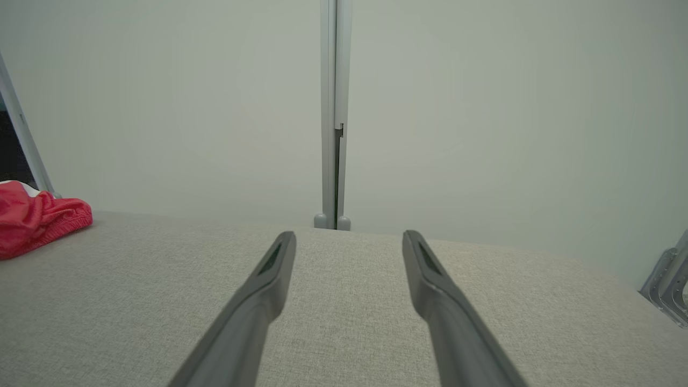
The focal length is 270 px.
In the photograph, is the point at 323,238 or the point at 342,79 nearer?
the point at 323,238

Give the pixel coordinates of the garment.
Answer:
(37, 220)

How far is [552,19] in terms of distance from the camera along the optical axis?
533 mm

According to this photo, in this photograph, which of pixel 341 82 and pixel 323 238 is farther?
pixel 341 82

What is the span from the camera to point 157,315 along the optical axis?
0.825ft

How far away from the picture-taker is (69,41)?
2.232 ft

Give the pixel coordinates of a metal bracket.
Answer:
[669,281]

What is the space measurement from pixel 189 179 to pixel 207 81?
11.67 inches

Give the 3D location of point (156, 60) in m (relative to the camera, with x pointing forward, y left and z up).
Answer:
(0.676, 0.492, 0.407)

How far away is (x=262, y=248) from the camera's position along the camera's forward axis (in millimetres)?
377

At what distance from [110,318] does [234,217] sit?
619mm

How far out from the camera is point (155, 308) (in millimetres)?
259

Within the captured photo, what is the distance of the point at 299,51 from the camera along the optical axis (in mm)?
628

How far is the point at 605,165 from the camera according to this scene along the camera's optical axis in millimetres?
635

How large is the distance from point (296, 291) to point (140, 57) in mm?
795

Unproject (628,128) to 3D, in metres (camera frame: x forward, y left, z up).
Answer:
(0.594, -0.672, 0.206)

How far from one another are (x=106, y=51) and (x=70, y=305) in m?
0.773

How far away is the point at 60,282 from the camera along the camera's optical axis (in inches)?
11.38
